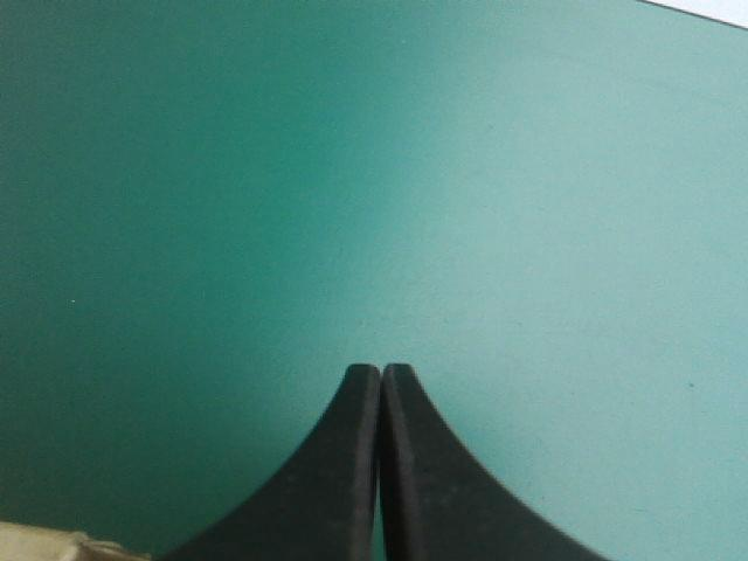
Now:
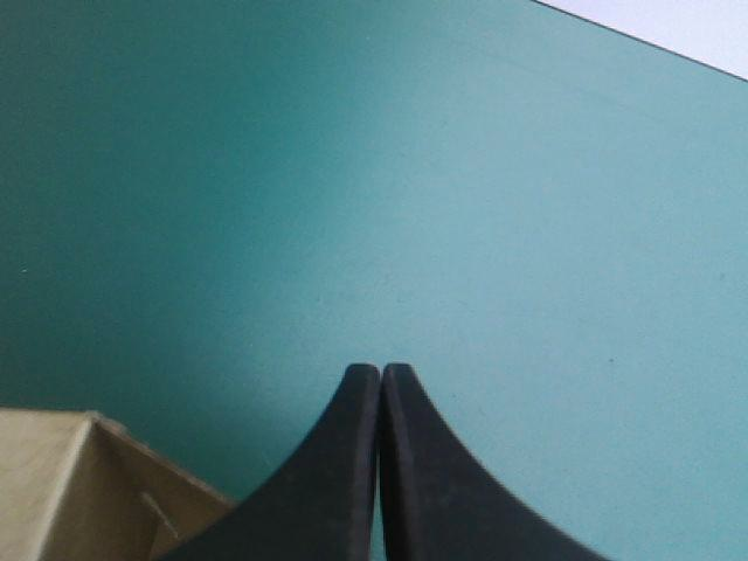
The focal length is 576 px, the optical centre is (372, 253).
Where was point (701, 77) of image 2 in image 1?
out of view
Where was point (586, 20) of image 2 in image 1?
[649, 3]
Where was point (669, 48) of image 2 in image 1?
[746, 28]
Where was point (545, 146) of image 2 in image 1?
[606, 146]
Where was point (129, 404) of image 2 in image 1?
[173, 434]
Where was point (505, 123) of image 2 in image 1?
[560, 123]
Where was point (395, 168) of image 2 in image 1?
[440, 179]
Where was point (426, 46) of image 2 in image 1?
[470, 45]
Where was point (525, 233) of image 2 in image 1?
[586, 243]
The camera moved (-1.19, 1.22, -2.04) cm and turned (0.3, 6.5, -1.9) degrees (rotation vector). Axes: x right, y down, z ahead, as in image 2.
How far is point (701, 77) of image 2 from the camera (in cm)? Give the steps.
Match in image 1: out of view, so can't triangulate
Estimated depth: about 39.2 cm
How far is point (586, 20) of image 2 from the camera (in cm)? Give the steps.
Match in image 1: (649, 3)
Lens distortion: small
Without the rotation = (649, 3) rotated by (-0.3, -6.5, 1.9) degrees = (579, 26)
Disparity in x = 579 - 586 = -7 px, too small to triangulate
Estimated depth: about 40.9 cm
